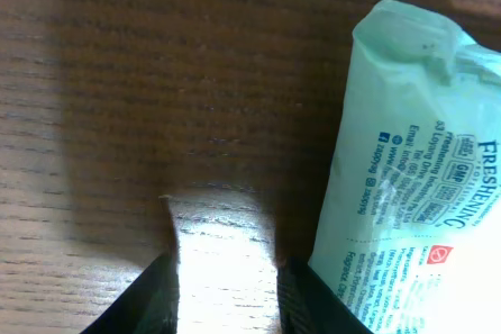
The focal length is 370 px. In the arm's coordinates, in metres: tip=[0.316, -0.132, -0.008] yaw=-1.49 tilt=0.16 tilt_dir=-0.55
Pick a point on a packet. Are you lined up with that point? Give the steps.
Packet: at (445, 258)
Going straight down, the gripper lands at: (220, 268)
Gap right in the image: about 0.056 m
Gap up in the image: about 0.007 m
Image right, in the arm's axes = (cos(yaw), sin(yaw)) = (cos(-1.49), sin(-1.49)) = (0.081, -0.997)
Image up, in the arm's axes = (-sin(yaw), cos(yaw)) = (0.997, 0.081)
Move = gap right * image right + gap up * image up = 0.056 * (0.081, -0.997) + 0.007 * (0.997, 0.081) = (0.012, -0.055) m
New position = tip + move = (0.316, -0.132) + (0.012, -0.055) = (0.328, -0.187) m
Distance to move = sqrt(0.012^2 + (-0.055)^2) = 0.056 m
Lined up (within 0.02 m)? 0.056 >= 0.02, so no
